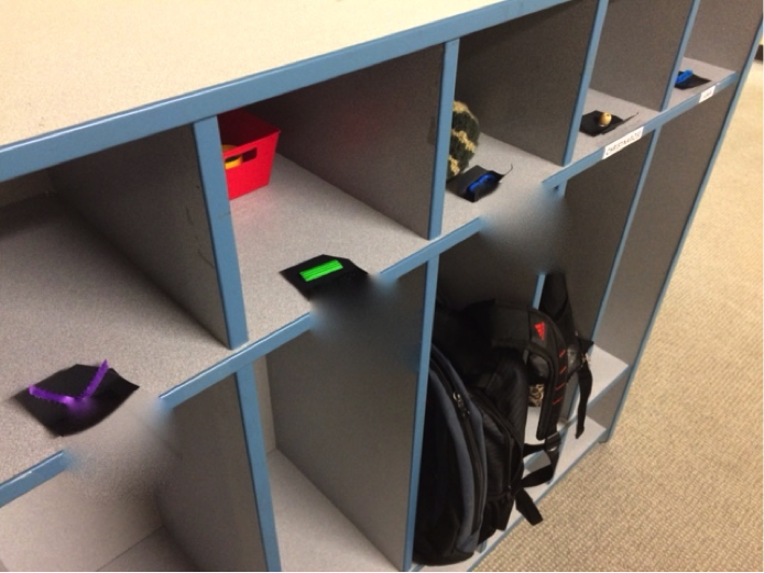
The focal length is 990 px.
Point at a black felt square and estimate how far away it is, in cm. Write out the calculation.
Position in the image: (77, 404)
Edges: (26, 410), (137, 386)
Apparent span = sqrt((137 - 26)^2 + (410 - 386)^2) = 114 px
Actual span: about 12.6 cm
Distance = focal length * actual span / apparent span = 990 * 12.6 / 114 = 109.4 cm
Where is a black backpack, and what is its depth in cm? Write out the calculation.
Position in the image: (500, 407)
Edges: (449, 563), (515, 306)
Apparent span = sqrt((515 - 449)^2 + (563 - 306)^2) = 265 px
Actual span: about 47.2 cm
Distance = focal length * actual span / apparent span = 990 * 47.2 / 265 = 176.3 cm
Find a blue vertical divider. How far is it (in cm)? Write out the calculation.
Position in the image: (220, 228)
Edges: (205, 120), (240, 344)
Apparent span = sqrt((240 - 205)^2 + (344 - 120)^2) = 227 px
Actual span: about 24.8 cm
Distance = focal length * actual span / apparent span = 990 * 24.8 / 227 = 108.2 cm
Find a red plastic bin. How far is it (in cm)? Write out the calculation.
Position in the image: (249, 151)
Edges: (244, 110), (249, 191)
Apparent span = sqrt((249 - 244)^2 + (191 - 110)^2) = 81 px
Actual span: about 11.3 cm
Distance = focal length * actual span / apparent span = 990 * 11.3 / 81 = 138.1 cm
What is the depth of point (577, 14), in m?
1.375
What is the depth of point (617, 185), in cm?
184.2
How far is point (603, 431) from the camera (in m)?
2.405
